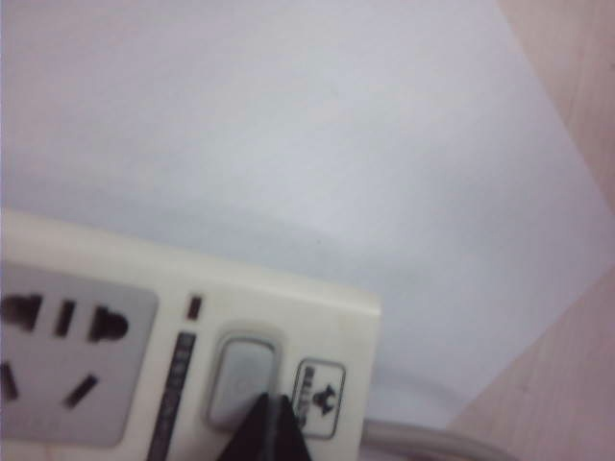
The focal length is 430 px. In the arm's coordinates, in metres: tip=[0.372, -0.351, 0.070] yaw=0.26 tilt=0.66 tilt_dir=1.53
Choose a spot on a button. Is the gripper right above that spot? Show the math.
Button: pixel (242, 376)
Spot straight below the gripper: (273, 406)
Error right in the image ≈ -0.007 m
Error up in the image ≈ 0.007 m
Image right, in the arm's axes = (cos(yaw), sin(yaw)) = (cos(0.26), sin(0.26)) = (0.966, 0.257)
Image up, in the arm's axes = (-sin(yaw), cos(yaw)) = (-0.257, 0.966)
Move = error right × image right + error up × image up = -0.007 × (0.966, 0.257) + 0.007 × (-0.257, 0.966) = (-0.009, 0.005) m
Target = tip + move = (0.372, -0.351) + (-0.009, 0.005) = (0.363, -0.346) m
Length of the move = √((-0.009)² + 0.005²) = 0.010 m
Lined up (within 0.02 m)? 0.010 < 0.02, so yes
